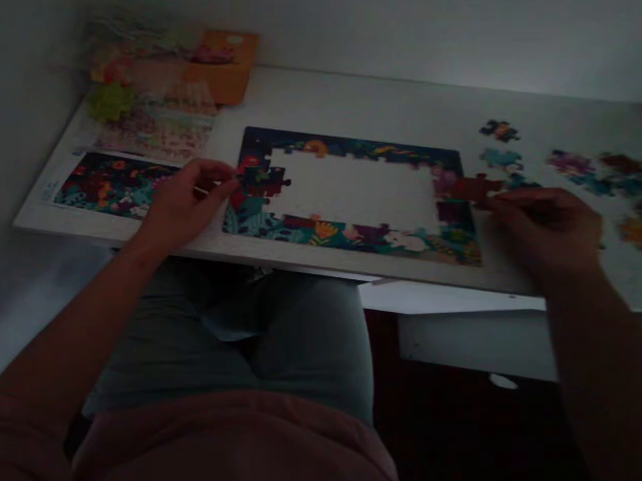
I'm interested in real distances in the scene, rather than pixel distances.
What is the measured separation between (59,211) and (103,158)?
0.373ft

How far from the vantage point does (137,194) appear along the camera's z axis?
0.346 meters

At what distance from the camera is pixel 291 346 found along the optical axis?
0.514m

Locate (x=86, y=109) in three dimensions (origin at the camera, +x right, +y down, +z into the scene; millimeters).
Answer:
(-316, -247, 353)

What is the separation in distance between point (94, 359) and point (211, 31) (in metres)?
0.591

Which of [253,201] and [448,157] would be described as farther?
[448,157]

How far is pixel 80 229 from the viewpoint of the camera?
0.319m

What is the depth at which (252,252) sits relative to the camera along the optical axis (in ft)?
1.234

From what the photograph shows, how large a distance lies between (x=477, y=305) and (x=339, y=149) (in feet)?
2.898

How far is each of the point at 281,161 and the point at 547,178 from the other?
1.186 feet

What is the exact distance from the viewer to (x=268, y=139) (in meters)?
0.452

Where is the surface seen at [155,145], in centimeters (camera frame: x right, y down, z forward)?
(-21.7, -17.5, 38.4)

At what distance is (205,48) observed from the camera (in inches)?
15.94

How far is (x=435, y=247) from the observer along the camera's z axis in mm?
463

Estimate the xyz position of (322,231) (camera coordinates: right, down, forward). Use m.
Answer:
(0.000, -0.014, 0.417)

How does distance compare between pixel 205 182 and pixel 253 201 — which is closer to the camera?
pixel 205 182

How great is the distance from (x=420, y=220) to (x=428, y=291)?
0.734 metres

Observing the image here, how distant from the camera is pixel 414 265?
0.444 metres

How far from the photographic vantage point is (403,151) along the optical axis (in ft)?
1.695

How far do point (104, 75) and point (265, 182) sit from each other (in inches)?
12.59

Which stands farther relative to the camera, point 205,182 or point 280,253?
point 280,253
